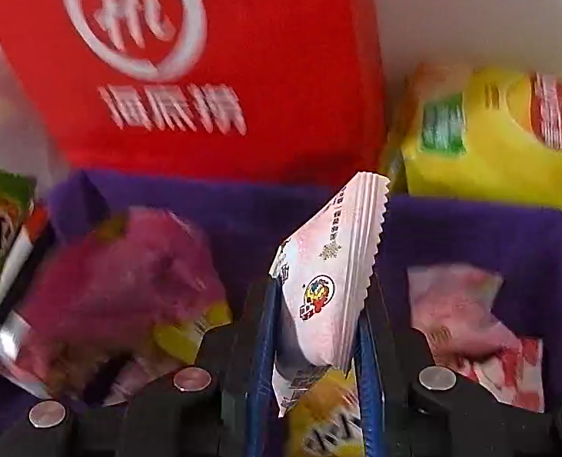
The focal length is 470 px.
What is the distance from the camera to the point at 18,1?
217 millimetres

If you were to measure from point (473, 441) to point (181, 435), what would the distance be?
0.153 feet

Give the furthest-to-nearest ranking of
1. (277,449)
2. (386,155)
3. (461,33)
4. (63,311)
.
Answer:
(461,33), (386,155), (277,449), (63,311)

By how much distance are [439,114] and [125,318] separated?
208 millimetres

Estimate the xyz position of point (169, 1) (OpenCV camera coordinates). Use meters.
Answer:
(-0.054, -0.105, 0.199)

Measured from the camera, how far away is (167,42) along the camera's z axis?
0.219 metres

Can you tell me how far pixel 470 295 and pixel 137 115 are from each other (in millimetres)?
212

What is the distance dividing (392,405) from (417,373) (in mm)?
10

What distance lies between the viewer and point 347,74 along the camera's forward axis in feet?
0.683

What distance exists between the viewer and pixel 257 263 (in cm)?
28.4

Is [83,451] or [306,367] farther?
[306,367]

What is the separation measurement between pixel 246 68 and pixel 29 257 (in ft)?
0.641

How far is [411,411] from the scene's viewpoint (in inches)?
3.10

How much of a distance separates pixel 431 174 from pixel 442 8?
0.127m

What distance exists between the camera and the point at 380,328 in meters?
0.096

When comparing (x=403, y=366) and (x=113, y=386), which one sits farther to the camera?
(x=113, y=386)

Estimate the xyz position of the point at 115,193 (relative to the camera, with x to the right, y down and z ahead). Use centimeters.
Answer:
(-11.6, -2.2, 31.7)

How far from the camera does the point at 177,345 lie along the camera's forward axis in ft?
0.727

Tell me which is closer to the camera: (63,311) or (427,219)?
(63,311)

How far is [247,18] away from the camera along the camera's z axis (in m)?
0.197

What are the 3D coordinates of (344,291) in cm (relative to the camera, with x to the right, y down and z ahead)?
(1.3, 1.4, 10.1)

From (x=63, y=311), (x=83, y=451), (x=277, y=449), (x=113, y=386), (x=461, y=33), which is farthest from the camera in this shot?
(x=461, y=33)

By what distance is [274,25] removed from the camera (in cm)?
19.6
